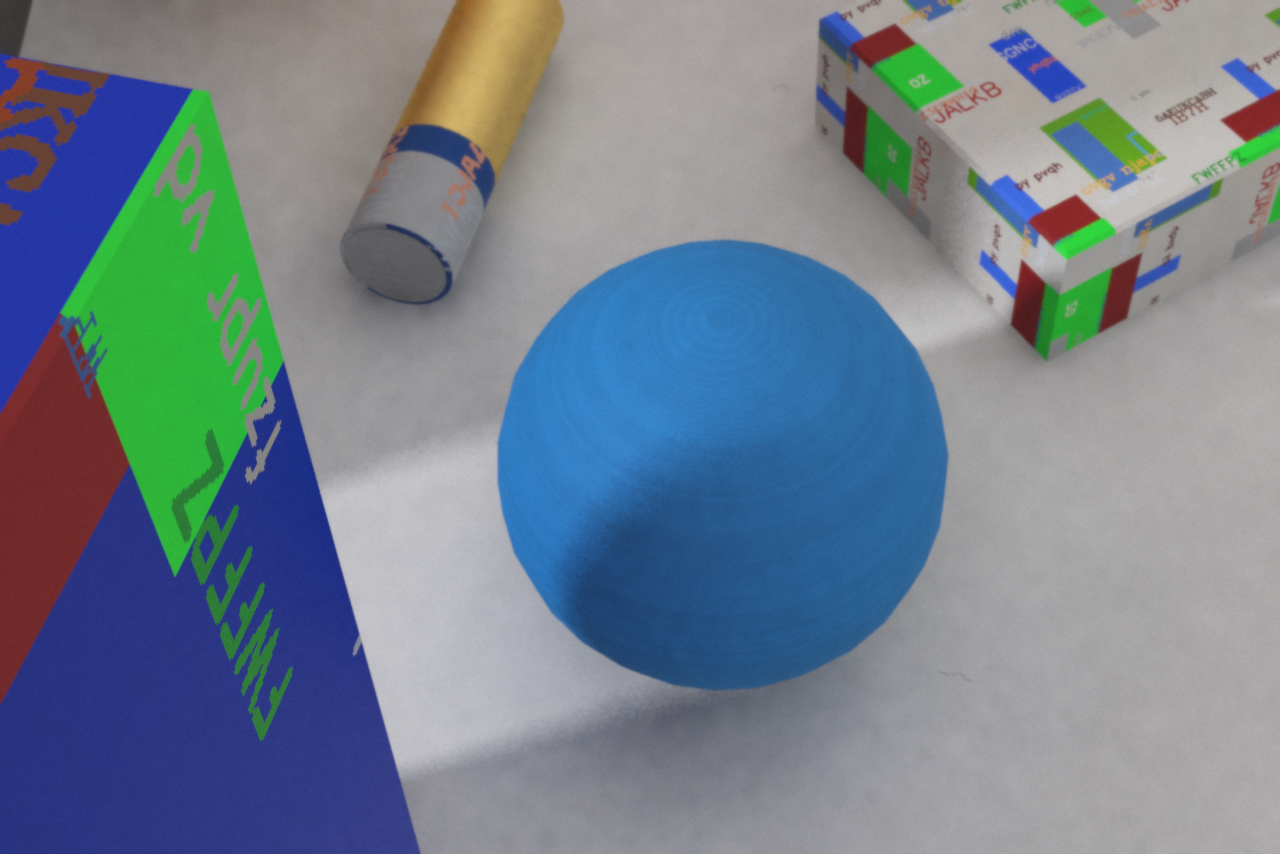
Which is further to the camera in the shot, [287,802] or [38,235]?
[287,802]

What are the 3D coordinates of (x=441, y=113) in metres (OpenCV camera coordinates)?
(-0.036, -0.057, 0.371)

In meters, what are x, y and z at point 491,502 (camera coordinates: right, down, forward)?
(-0.025, 0.013, 0.344)

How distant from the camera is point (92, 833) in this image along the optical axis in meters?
0.163

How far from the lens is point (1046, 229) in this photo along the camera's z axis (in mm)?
339

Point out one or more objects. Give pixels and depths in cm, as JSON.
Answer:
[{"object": "battery", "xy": [449, 148], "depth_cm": 36.7}]

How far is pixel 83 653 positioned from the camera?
6.09 inches

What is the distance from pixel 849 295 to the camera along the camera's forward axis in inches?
11.46

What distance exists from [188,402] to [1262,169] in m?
0.239

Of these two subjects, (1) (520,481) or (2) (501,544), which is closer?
(1) (520,481)

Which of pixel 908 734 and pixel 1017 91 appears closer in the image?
pixel 908 734

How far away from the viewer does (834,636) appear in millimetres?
288

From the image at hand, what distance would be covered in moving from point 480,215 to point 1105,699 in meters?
0.140

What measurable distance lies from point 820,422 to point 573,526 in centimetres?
3.7

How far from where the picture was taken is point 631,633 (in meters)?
0.286

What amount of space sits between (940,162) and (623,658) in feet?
0.379

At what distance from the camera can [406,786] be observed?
12.31 inches

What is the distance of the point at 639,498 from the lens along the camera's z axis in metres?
0.275
